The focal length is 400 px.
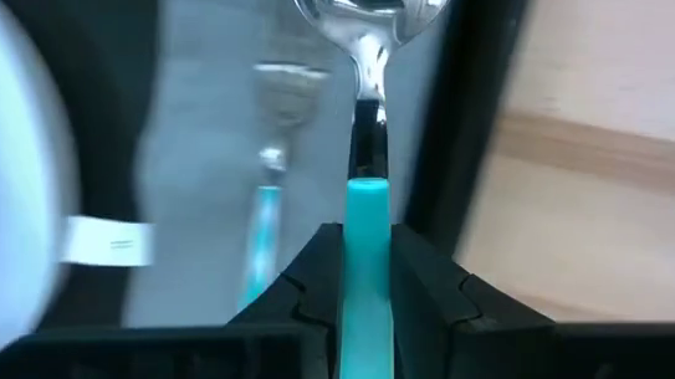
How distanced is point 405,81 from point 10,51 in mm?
206

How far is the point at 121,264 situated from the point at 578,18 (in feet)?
0.808

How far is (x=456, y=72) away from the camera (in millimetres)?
150

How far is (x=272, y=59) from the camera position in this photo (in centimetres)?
17.5

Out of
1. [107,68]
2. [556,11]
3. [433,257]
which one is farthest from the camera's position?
[107,68]

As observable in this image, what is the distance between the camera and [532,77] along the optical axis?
0.149 meters

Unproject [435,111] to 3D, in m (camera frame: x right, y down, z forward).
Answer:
(0.038, -0.031, 0.157)

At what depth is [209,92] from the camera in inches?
7.47

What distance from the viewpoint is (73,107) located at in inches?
8.52

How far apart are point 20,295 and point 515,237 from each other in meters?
0.291

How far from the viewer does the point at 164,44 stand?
0.192 m

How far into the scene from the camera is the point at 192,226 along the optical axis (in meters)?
0.209

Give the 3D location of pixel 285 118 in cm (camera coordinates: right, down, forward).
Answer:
(-2.3, -3.2, 17.9)

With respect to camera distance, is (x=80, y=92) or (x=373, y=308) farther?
(x=80, y=92)

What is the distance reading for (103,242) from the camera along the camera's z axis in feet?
0.726

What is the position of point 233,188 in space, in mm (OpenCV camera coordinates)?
(-51, -1, 195)

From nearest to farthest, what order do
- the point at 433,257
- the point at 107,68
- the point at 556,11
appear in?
1. the point at 433,257
2. the point at 556,11
3. the point at 107,68

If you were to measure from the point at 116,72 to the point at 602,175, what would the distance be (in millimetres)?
226

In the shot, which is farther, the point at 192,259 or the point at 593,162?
the point at 192,259

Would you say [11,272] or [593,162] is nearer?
[593,162]

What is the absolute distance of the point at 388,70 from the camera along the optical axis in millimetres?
158

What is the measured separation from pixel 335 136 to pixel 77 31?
15.0 cm

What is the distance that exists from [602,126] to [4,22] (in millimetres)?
290
